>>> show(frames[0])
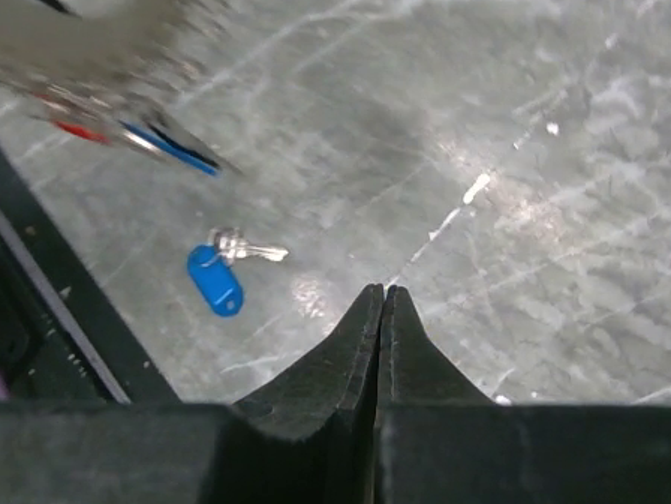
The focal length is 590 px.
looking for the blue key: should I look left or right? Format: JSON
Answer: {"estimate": "left"}
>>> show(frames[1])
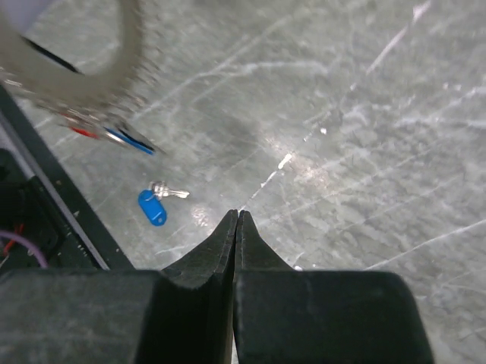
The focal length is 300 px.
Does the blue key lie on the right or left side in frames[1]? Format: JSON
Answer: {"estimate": "left"}
